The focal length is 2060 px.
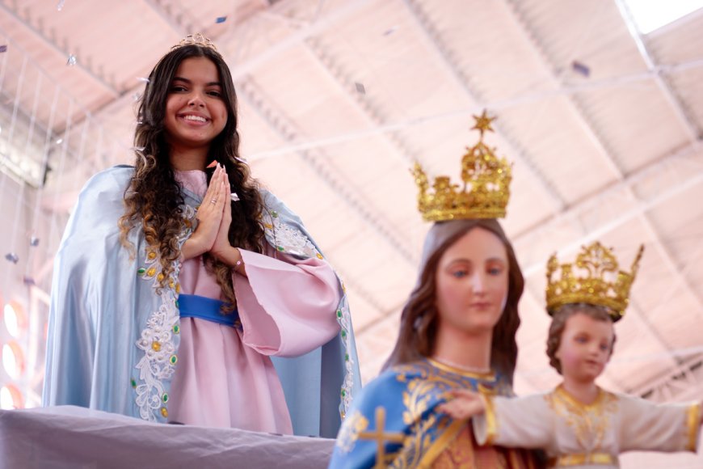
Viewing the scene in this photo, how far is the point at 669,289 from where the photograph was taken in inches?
1165

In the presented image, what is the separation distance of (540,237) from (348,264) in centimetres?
296

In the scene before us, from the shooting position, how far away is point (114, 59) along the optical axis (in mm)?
17932

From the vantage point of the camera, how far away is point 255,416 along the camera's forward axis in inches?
226

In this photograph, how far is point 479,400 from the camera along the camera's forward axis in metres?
3.29

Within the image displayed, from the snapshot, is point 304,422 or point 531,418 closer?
point 531,418

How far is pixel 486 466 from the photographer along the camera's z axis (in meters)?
3.39

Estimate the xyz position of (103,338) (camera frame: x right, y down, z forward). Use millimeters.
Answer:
(-660, 276, 5472)

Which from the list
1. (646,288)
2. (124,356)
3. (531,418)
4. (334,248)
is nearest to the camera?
(531,418)

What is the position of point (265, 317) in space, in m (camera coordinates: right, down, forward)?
(-0.24, 0.23, 5.79)

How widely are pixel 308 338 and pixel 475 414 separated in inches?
97.8

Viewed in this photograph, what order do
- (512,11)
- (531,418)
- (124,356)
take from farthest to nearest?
(512,11), (124,356), (531,418)

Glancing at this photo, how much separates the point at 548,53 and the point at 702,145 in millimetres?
4220

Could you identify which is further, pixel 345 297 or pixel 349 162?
pixel 349 162

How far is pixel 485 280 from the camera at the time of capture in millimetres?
3518

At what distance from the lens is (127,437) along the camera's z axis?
4899 millimetres

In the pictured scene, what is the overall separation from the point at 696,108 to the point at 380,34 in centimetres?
615

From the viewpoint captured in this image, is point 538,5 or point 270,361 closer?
point 270,361

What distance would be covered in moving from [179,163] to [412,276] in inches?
761

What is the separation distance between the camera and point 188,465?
4.98 metres

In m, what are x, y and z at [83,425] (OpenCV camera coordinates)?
(-0.63, 0.45, 4.85)

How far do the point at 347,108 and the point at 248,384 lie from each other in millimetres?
15155

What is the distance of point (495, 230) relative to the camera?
3.61 meters
